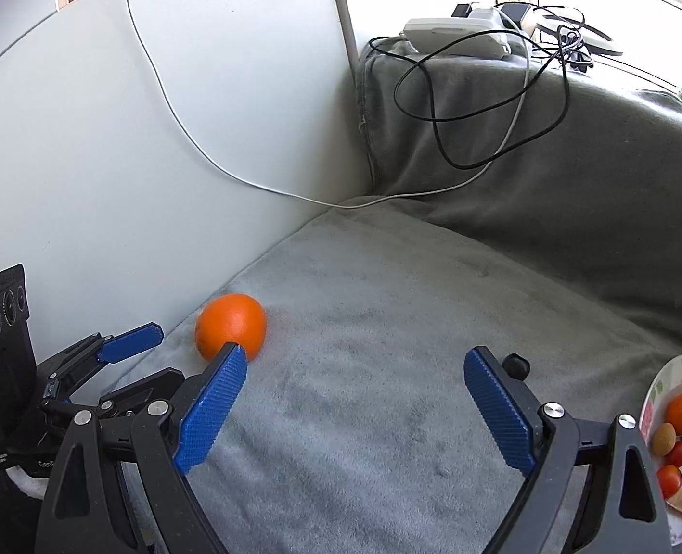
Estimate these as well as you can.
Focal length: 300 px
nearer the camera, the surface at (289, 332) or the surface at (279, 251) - the surface at (289, 332)
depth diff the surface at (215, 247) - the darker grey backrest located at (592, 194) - 0.137 m
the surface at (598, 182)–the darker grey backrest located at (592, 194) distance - 0.014 m
